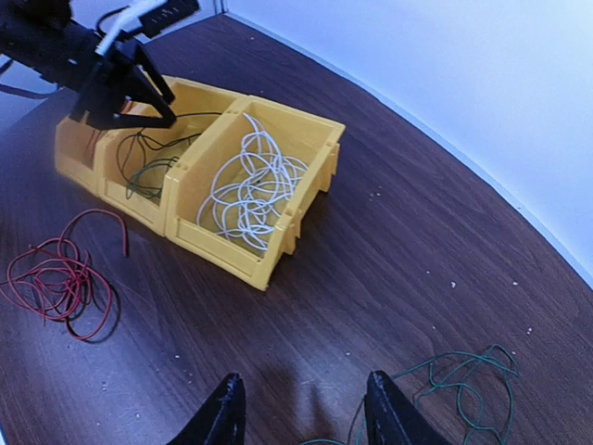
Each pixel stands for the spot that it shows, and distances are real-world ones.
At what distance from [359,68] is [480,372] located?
0.485 metres

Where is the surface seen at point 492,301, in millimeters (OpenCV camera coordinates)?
(211, 89, 295)

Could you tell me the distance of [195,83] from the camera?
361 mm

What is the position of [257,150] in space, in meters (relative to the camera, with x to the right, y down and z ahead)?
(-0.052, -0.082, 0.363)

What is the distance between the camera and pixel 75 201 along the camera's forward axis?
361 mm

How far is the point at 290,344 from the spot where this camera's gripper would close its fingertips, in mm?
195

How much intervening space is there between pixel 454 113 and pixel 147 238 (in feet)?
1.442

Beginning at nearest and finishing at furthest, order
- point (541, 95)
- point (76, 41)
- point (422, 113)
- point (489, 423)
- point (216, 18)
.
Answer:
point (76, 41) < point (489, 423) < point (541, 95) < point (422, 113) < point (216, 18)

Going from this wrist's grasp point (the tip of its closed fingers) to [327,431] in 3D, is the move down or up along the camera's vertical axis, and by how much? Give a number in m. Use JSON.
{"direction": "down", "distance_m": 0.132}

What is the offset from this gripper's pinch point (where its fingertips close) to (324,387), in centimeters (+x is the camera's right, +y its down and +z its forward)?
(2.0, 9.6, 16.4)

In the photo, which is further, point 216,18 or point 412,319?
point 216,18

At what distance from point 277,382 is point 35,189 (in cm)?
45.9

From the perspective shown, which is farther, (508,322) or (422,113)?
(422,113)

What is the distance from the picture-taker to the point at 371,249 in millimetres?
329

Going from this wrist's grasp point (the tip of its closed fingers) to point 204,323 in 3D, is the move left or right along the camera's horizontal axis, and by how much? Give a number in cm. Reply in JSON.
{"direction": "left", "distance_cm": 9.6}

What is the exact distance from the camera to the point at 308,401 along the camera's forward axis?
249 millimetres

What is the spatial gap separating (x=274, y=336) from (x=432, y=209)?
9.16 inches

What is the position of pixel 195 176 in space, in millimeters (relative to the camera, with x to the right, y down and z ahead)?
(-105, -43, 297)

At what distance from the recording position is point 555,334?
0.269 meters

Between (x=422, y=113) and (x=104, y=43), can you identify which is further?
(x=422, y=113)

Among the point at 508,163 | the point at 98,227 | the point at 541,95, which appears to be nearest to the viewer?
the point at 541,95

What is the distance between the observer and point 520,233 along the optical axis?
340 mm

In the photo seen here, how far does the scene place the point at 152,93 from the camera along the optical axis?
25.0 cm

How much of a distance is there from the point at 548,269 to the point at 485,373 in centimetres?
16.9

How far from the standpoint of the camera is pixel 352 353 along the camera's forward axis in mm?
273

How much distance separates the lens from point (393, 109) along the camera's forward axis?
17.78 inches

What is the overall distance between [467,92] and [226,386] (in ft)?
1.423
